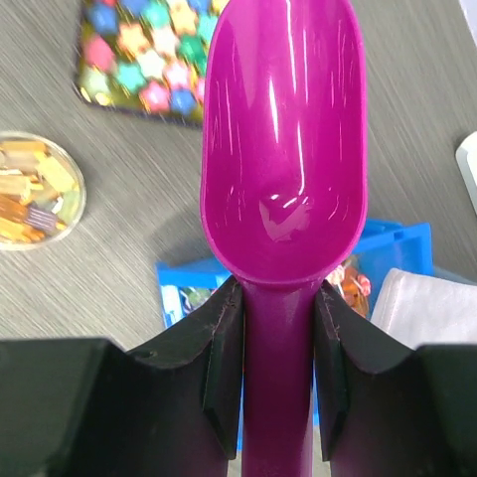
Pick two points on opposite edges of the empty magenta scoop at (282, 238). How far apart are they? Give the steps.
Real span ≈ 4.7 cm
Edge pixels: (207, 238), (358, 238)
Span in the image = 358 − 207 = 151 px
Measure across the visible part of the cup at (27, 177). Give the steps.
Real span ≈ 9.3 cm
Edge pixels: (27, 132), (27, 249)
Span in the image = 249 − 132 = 117 px
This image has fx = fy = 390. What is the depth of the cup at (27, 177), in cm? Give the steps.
Depth = focal length × real span / span in the image = 390 × 9.3 / 117 = 31.0 cm
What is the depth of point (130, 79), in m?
0.328
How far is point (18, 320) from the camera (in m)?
0.327
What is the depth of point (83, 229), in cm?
33.8
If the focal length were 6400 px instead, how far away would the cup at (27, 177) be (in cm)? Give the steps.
Depth = focal length × real span / span in the image = 6400 × 9.3 / 117 = 508.7 cm
